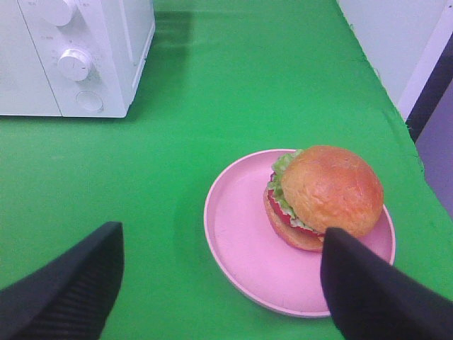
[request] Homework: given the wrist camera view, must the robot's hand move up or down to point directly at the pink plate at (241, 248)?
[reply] down
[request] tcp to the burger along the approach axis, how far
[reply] ~0.190 m
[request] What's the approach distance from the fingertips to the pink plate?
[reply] ~0.217 m
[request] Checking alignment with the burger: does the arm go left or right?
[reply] right
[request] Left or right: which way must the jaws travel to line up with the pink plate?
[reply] right
